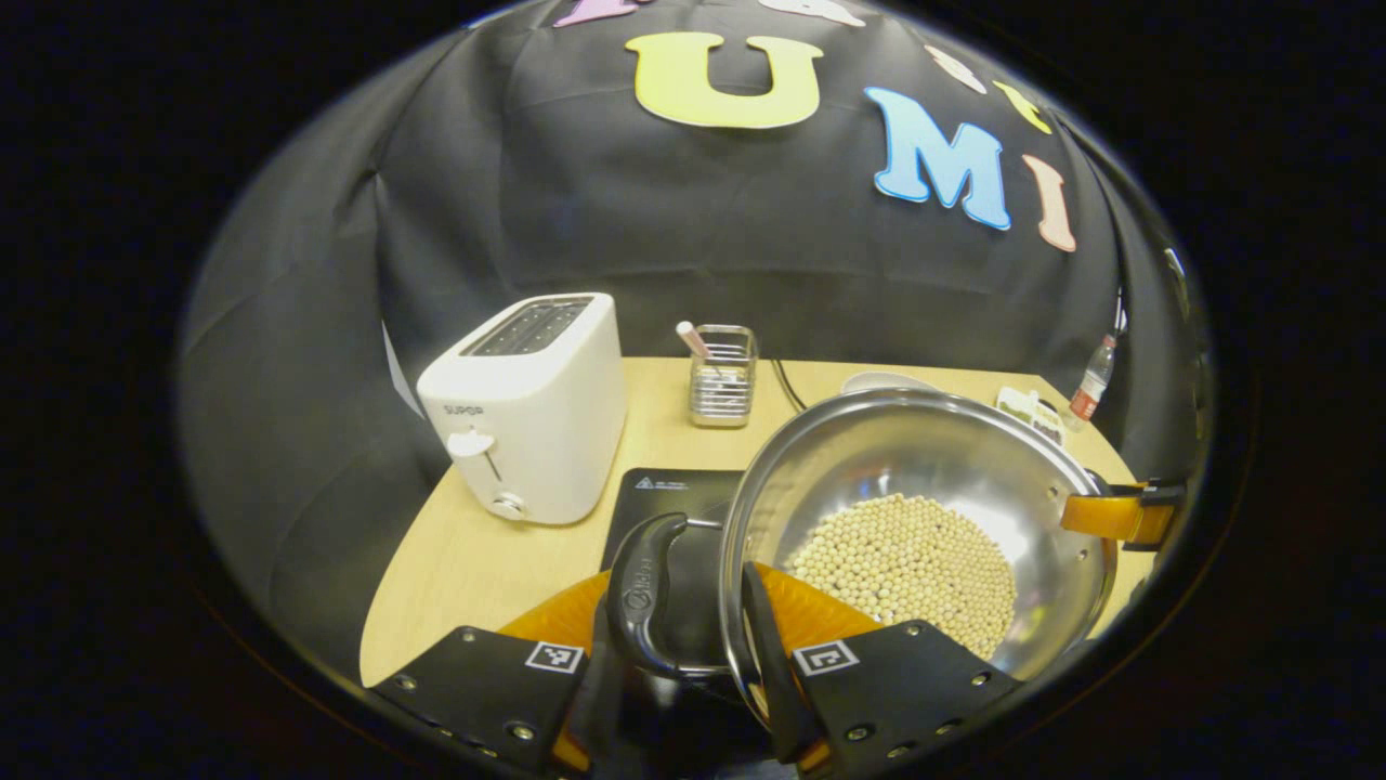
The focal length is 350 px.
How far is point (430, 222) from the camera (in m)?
0.423
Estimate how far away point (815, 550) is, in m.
0.183
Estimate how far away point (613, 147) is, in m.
0.405
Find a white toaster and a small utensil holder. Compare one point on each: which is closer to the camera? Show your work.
White toaster: at (522, 391), depth ≈ 20.3 cm
Small utensil holder: at (723, 372), depth ≈ 42.0 cm
Depths: 20.3 < 42.0
Closer to the camera: white toaster
